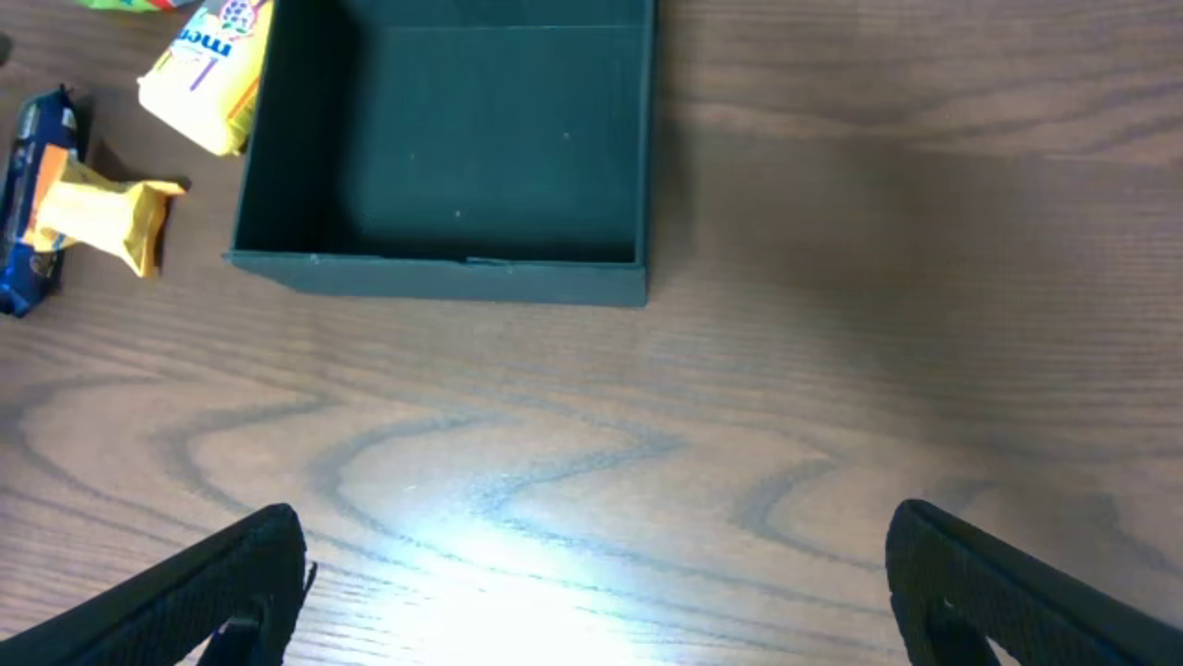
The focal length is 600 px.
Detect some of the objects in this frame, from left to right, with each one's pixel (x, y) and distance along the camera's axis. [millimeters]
yellow candy wrapper: [124, 221]; 348 mm
yellow white snack packet: [206, 84]; 331 mm
dark green box: [407, 148]; 369 mm

